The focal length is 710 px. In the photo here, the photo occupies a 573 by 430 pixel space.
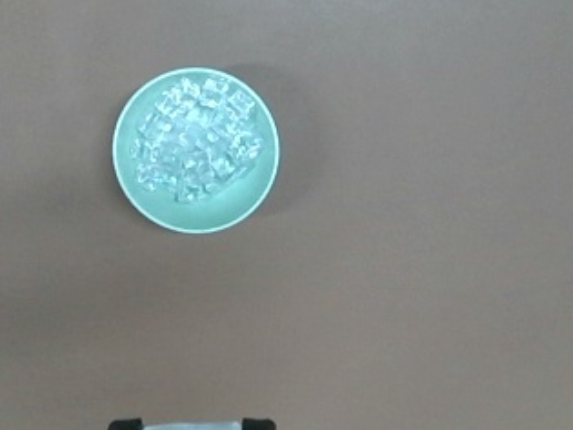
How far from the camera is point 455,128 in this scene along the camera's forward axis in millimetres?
630

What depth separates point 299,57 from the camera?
23.84 inches

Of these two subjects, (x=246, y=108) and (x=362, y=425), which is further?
(x=362, y=425)

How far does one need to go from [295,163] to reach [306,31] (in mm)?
113

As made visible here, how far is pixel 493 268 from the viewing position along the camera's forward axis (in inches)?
26.07

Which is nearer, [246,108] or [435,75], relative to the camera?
[246,108]

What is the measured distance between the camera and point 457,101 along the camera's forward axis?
0.624 meters

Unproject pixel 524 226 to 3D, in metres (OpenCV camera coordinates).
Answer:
(0.215, 0.010, 0.655)

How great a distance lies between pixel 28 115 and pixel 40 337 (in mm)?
207

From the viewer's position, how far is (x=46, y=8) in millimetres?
581

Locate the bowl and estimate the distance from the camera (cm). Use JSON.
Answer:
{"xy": [128, 174], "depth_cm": 57.8}

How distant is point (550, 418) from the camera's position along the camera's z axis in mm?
703

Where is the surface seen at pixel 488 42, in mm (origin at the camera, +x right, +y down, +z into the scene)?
(173, -148, 615)

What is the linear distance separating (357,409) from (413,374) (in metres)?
0.064

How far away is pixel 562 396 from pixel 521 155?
24.1cm

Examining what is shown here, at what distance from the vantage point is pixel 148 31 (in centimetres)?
59.2

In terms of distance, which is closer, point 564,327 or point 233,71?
point 233,71

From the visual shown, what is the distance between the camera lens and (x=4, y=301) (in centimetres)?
63.5
